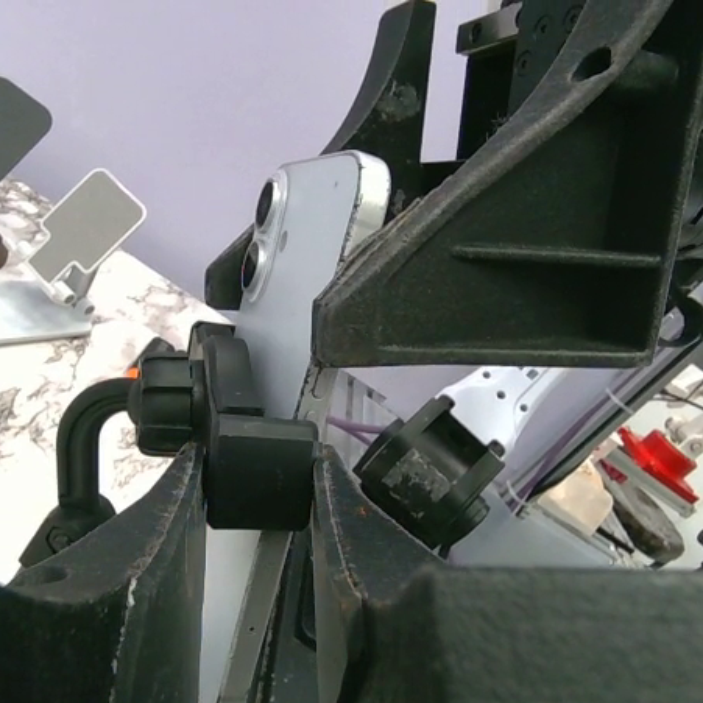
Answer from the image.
**hmm, the phone stand located at (58, 292)... left of my hand or right? Use a full sentence.**
The phone stand located at (58, 292) is positioned to the gripper's left.

**camera to the phone stand located at (58, 292) distance pls
Use a full sentence.**
Measured from the camera, the phone stand located at (58, 292) is 45.9 cm away.

**How far forward until the jaws are level with the silver phone? Use a full sentence.**
Along where the gripper points, the separation between its tips and the silver phone is 3.9 cm.

**Estimate how far the silver phone sits to the left or right of the gripper tips. Use a full sentence.**
In the left-right direction, the silver phone is displaced from the claw by 1.4 cm right.

